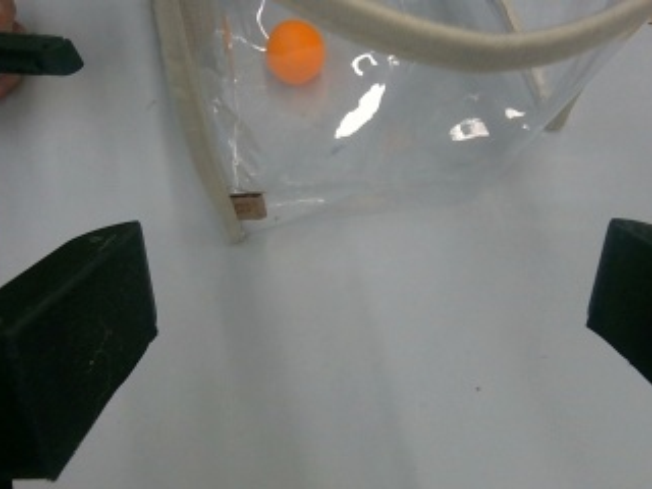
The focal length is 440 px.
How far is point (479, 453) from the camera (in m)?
0.26
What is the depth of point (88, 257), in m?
0.07
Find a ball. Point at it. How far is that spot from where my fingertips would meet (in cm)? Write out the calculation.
Where the fingertips would meet: pixel (374, 270), depth ≈ 11.2 cm
Ball: pixel (296, 51), depth ≈ 30.3 cm
Ahead = object depth - fingertip depth = 30.3 - 11.2 = 19.1 cm
Right of the fingertips ≈ -3.8 cm
Down from the fingertips ≈ -13.8 cm
Total distance = √(ahead² + right² + down²) = √(19.1² + (-3.8)² + (-13.8)²) = 23.9 cm
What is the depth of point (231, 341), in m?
0.28
